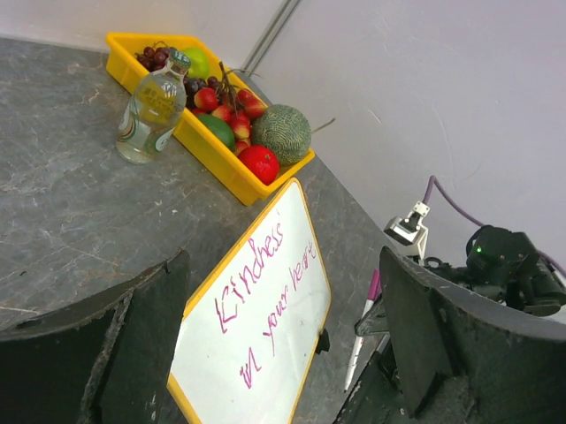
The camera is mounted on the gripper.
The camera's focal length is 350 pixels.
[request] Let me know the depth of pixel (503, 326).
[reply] 6.8 centimeters.
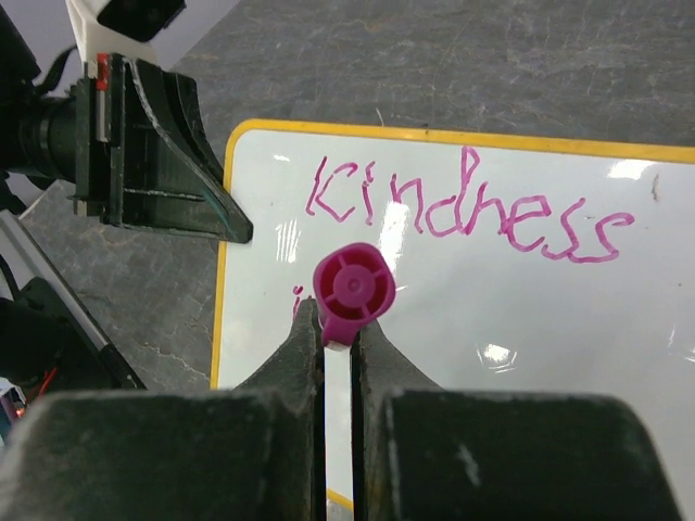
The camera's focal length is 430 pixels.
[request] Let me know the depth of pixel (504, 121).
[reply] 36.6 centimeters.
